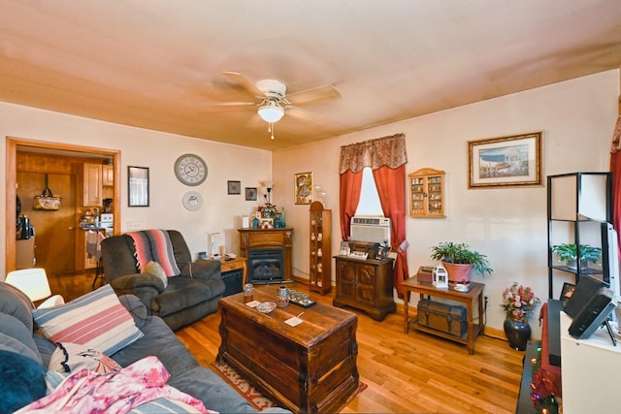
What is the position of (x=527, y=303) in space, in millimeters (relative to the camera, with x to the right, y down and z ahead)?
(1989, 890, 2365)

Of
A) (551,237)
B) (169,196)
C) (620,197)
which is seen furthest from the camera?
(169,196)

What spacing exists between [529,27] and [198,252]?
439 centimetres

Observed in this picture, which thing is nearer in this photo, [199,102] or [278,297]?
[278,297]

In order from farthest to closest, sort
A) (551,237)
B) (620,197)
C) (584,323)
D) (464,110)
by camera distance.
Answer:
(464,110)
(551,237)
(620,197)
(584,323)

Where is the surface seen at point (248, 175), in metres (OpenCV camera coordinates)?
(-1.14, -0.59, 4.75)

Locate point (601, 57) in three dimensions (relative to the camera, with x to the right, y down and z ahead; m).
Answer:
(2.13, -1.09, 1.89)

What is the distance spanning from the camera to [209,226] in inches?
167

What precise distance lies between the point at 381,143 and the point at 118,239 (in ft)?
11.4

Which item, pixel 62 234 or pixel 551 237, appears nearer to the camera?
pixel 551 237

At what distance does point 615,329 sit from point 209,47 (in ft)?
9.00

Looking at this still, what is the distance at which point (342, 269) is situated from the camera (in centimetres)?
336

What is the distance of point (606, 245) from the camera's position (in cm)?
174

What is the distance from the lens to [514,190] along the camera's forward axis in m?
2.52

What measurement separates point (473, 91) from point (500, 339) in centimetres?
244

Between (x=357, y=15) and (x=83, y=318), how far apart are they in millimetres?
2410

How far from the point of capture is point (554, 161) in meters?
2.32

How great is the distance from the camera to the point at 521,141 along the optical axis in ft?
8.09

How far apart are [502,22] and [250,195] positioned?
407cm

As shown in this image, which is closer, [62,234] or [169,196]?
[169,196]

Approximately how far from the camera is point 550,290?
216 cm

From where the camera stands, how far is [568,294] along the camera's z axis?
1.94 m

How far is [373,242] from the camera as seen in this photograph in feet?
11.0
